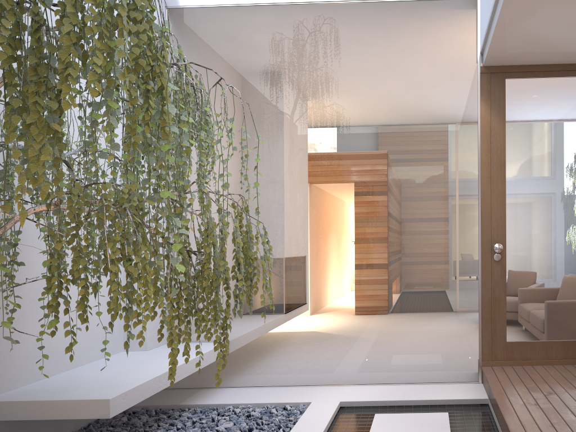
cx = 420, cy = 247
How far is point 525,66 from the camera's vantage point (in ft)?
12.7

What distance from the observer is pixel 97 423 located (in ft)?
10.8

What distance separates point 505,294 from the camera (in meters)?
3.88

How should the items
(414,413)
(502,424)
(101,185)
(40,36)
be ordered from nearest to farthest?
(40,36) → (101,185) → (502,424) → (414,413)

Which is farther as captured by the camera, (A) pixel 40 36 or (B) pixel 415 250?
(B) pixel 415 250

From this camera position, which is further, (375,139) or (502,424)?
(375,139)

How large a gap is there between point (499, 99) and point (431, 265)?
1.46 m

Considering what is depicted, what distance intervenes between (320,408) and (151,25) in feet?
8.81

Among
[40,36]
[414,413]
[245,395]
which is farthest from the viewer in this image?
[245,395]

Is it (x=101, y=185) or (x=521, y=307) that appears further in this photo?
(x=521, y=307)

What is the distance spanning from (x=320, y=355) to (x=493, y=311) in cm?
146

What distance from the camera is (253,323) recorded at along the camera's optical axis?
3918 millimetres

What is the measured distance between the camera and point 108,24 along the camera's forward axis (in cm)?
113

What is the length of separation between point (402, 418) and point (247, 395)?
1362 millimetres

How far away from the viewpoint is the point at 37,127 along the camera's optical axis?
109cm

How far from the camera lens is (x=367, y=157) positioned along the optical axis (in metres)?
3.90

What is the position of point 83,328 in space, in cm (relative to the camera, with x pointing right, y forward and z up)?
(-229, 322, -55)

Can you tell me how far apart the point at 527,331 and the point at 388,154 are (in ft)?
6.11

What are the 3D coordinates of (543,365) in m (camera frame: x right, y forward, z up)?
(1.02, 3.87, -0.96)

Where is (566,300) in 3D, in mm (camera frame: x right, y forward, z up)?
(1204, 3885, -433)

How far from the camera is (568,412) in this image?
9.17 feet

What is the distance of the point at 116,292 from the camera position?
1436mm

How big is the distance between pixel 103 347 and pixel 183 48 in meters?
2.44
